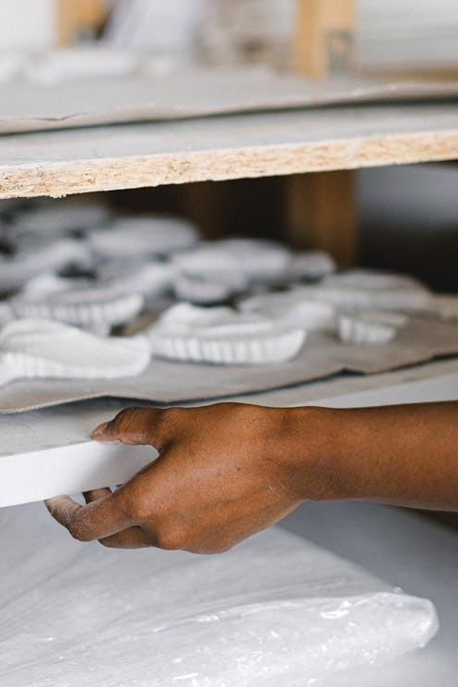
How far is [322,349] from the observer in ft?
4.18

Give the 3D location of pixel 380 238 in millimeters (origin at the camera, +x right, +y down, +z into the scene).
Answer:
(240, -167, 1872)

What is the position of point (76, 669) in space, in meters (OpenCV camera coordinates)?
(-0.13, 0.29, 1.05)

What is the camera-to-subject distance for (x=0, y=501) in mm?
946

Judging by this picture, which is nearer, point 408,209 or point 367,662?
point 367,662

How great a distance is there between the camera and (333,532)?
4.65 feet

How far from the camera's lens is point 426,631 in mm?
1147

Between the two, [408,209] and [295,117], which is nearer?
[295,117]

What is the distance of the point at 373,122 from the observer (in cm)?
121

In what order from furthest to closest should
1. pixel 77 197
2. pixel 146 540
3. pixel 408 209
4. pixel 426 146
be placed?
pixel 77 197
pixel 408 209
pixel 426 146
pixel 146 540

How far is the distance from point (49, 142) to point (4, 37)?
4.88 ft

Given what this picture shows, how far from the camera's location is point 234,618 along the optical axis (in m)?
1.12

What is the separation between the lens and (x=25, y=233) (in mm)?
1736

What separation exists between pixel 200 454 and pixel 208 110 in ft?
1.35

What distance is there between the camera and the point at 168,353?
47.9 inches

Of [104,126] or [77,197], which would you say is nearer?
[104,126]

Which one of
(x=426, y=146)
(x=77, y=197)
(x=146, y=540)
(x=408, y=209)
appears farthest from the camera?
(x=77, y=197)

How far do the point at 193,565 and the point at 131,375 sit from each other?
0.21 metres

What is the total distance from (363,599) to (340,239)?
870 millimetres

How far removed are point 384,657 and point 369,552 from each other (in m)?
0.25

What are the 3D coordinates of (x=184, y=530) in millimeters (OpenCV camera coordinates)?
(-35, 149, 943)

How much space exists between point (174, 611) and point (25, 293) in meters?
0.45

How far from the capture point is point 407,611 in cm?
115
